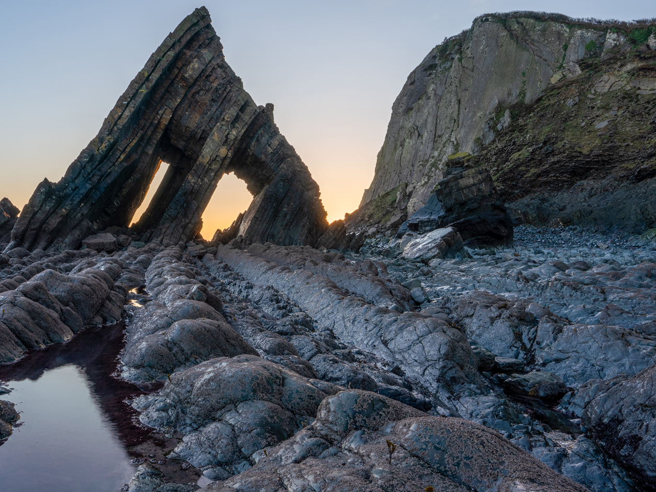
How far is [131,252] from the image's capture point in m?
27.9

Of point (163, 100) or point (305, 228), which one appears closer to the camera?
point (163, 100)

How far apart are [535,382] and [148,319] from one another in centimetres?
859

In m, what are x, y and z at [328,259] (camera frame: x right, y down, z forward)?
(-0.07, 0.64, 21.46)

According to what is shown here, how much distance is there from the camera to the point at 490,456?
414 cm

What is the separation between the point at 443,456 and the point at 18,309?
10531 millimetres

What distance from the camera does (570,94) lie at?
38087mm

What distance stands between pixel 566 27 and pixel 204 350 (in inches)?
1800

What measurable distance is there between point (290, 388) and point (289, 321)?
619 centimetres

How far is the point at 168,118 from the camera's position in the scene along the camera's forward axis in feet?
105

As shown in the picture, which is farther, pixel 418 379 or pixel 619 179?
pixel 619 179

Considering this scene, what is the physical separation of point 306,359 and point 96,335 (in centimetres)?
625

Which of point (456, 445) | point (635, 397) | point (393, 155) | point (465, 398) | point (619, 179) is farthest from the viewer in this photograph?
point (393, 155)

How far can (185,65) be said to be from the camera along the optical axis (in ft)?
104

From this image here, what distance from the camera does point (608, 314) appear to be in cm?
1071

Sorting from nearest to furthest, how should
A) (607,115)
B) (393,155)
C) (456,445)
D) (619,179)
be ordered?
1. (456,445)
2. (619,179)
3. (607,115)
4. (393,155)

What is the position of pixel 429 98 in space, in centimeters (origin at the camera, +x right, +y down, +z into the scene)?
(1205, -1812, 5761)

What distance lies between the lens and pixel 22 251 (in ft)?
88.8

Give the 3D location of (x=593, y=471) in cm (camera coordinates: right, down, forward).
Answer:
(319, 275, 586)

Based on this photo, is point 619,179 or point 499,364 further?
point 619,179

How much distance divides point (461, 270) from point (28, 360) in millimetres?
14653

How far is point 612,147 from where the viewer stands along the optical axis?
30.4m

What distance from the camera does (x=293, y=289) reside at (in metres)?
17.0
